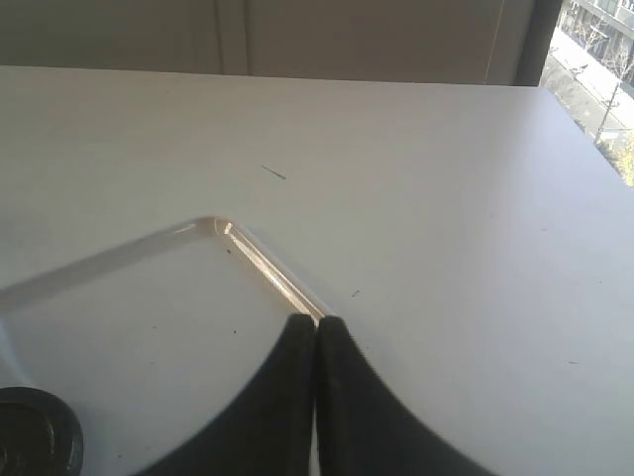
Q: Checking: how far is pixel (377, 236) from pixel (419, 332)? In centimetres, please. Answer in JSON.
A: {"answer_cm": 10.7}
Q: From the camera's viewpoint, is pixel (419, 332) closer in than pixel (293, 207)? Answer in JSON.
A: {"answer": true}
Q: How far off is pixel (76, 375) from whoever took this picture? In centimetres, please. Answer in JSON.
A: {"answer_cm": 30.6}
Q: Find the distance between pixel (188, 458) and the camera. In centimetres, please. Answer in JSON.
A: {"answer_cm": 6.1}
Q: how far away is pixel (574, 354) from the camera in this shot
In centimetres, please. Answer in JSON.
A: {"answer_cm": 32.0}
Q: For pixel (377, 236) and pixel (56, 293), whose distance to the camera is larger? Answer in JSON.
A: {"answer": "pixel (377, 236)"}
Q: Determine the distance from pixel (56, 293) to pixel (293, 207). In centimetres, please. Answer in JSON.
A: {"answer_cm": 20.4}
